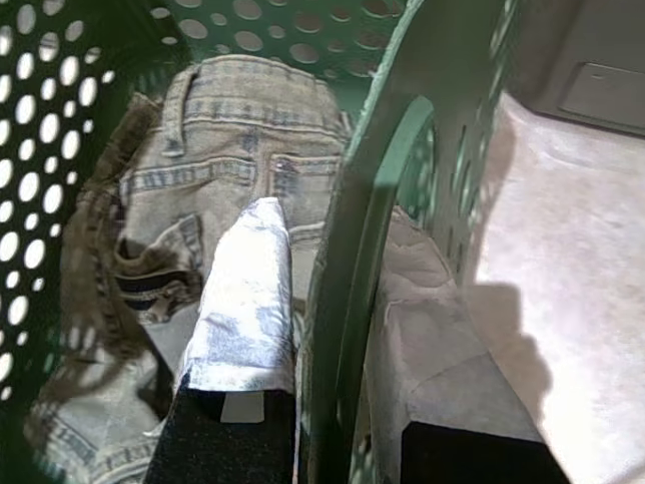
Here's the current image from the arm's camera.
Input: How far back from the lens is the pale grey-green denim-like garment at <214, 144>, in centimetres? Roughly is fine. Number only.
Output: 34
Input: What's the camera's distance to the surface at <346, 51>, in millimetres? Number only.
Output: 333
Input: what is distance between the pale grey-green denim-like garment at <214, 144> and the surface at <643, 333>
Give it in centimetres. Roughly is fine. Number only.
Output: 57
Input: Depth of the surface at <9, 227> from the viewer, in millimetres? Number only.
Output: 276
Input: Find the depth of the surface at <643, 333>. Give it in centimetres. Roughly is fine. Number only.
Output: 72
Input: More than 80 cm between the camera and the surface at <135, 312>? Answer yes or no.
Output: No.
